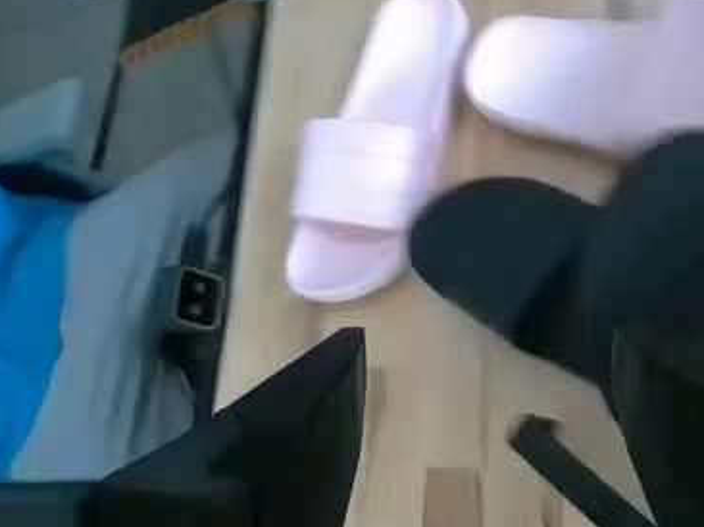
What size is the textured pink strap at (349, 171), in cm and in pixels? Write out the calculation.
Actual span ≈ 9.6 cm
Endpoints: (298, 164), (434, 183)
Apparent span = √((434 − 298)² + (183 − 164)²) = 137 px
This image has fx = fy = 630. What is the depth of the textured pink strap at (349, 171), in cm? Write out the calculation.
Distance from the camera = focal length × actual span ÷ apparent span = 630 × 9.6 ÷ 137 = 44.1 cm
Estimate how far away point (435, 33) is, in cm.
46.0
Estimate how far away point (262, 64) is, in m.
0.587
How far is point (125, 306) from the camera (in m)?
0.830
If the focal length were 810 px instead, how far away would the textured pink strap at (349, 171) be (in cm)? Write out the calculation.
Distance from the camera = focal length × actual span ÷ apparent span = 810 × 9.6 ÷ 137 = 56.8 cm
